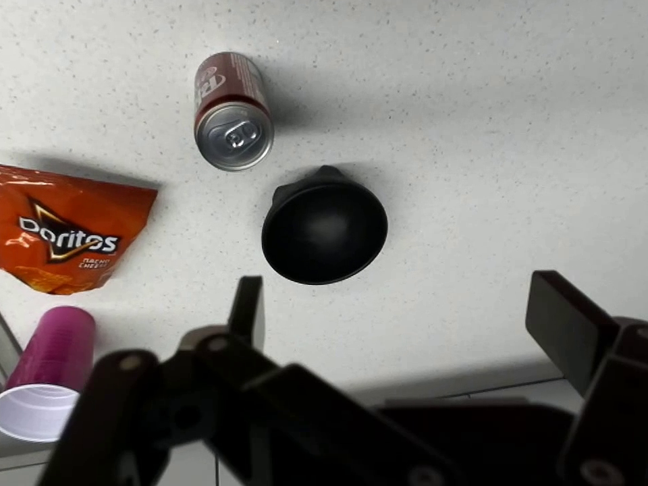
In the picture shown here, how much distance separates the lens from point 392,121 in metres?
0.467

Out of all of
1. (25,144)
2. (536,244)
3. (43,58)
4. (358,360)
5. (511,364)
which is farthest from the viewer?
(511,364)

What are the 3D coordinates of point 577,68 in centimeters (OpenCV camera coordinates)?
(23.3, -16.1, 46.8)

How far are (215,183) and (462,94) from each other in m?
0.245

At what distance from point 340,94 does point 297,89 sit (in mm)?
39

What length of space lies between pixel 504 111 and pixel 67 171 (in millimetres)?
413

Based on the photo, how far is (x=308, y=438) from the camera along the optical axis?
0.270 ft

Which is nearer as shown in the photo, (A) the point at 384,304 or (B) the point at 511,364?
(A) the point at 384,304

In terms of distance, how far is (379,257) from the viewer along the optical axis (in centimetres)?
57.8

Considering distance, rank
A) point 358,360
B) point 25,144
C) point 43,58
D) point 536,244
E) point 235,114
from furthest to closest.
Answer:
point 358,360 > point 536,244 > point 25,144 > point 43,58 > point 235,114

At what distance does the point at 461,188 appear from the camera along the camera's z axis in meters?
0.533

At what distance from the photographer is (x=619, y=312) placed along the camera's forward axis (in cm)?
72.6

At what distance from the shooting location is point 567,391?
0.841 metres

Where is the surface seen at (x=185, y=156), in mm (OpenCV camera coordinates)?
(-128, -80, 452)

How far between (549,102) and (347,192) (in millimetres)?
217

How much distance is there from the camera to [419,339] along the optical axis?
69.1 centimetres

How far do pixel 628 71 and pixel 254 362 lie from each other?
514mm

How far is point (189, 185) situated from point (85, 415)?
0.400 meters

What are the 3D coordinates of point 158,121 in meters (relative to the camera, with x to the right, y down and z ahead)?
(-0.145, -0.106, 0.428)

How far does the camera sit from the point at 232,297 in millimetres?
575

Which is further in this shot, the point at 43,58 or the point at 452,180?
the point at 452,180

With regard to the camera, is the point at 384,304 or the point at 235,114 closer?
the point at 235,114

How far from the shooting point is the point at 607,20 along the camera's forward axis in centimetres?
44.3
